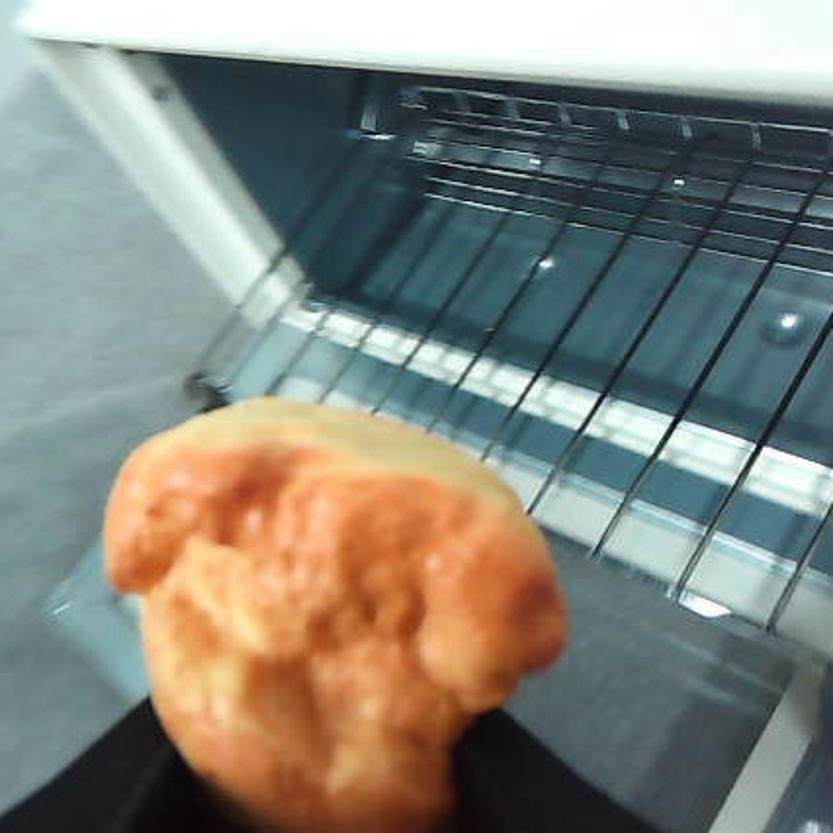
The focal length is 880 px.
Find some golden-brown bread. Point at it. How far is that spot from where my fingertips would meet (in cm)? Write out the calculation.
Where the fingertips would meet: at (318, 678), depth ≈ 12.3 cm
Golden-brown bread: at (345, 577), depth ≈ 8.3 cm
Ahead = object depth - fingertip depth = 8.3 - 12.3 = -4.0 cm
Right of the fingertips ≈ 0.2 cm
Down from the fingertips ≈ -1.9 cm
Straight-line distance = √(ahead² + right² + down²) = √((-4.0)² + 0.2² + (-1.9)²) = 4.4 cm
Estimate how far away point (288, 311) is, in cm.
40.0
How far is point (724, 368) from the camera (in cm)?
31.4
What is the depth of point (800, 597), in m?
0.287
